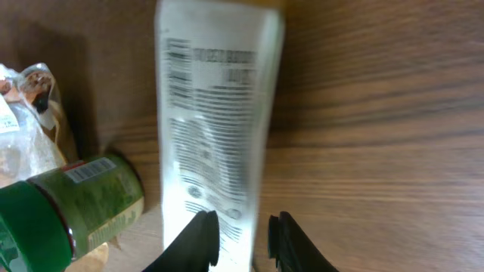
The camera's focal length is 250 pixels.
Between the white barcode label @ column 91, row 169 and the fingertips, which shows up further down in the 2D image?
The fingertips.
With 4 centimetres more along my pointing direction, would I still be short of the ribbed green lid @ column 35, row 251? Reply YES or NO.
NO.
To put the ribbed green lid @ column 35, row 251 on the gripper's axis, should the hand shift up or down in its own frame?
Down.
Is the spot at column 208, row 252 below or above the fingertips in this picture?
Below.
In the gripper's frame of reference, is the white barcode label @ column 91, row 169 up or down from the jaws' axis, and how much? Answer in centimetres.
Down by 3 centimetres.
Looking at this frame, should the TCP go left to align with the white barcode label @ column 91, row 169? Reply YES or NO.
YES.
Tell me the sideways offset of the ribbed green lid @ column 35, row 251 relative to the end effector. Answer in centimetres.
Left by 12 centimetres.
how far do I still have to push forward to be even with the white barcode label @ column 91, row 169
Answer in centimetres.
8 centimetres.
